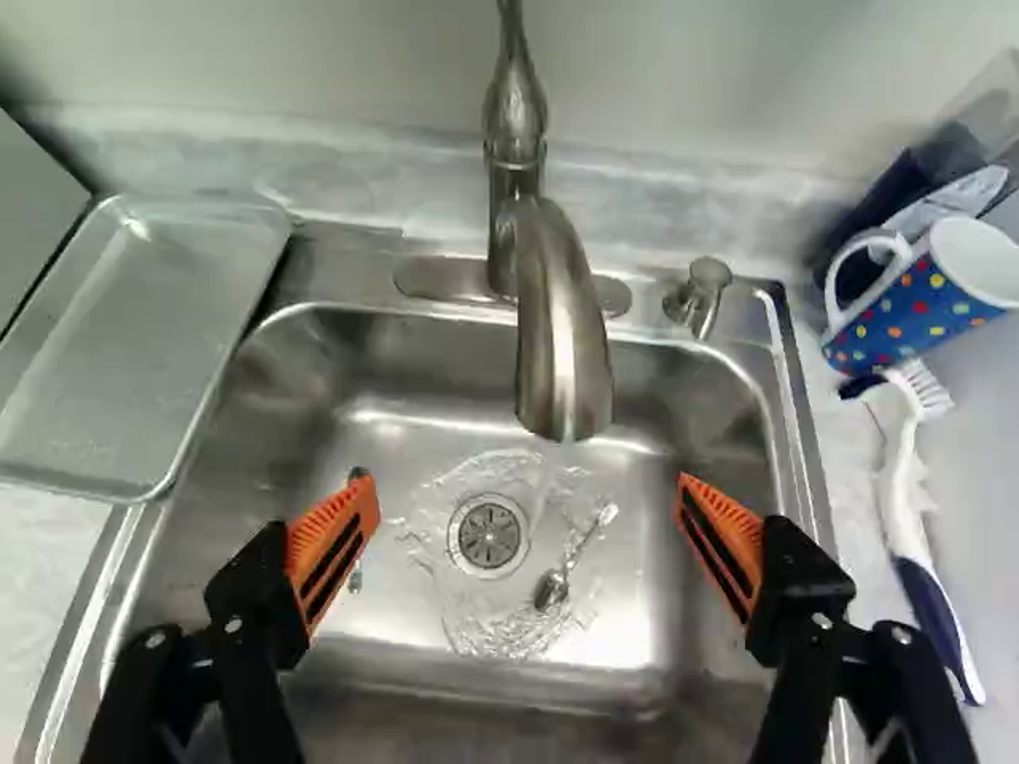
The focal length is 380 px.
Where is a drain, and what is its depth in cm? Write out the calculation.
Pixel: (486, 540)
Endpoints: (487, 494), (487, 576)
Apparent span = 576 - 494 = 82 px
Physical span ≈ 10.9 cm
Distance = focal length × physical span / apparent span = 380 × 10.9 / 82 = 50.5 cm
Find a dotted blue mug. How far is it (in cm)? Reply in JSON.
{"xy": [943, 285], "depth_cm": 28.0}
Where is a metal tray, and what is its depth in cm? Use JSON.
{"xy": [115, 354], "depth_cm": 37.6}
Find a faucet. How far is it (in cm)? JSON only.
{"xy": [538, 269], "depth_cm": 18.2}
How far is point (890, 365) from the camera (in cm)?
35.5
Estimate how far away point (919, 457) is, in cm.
35.6
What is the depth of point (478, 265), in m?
0.426
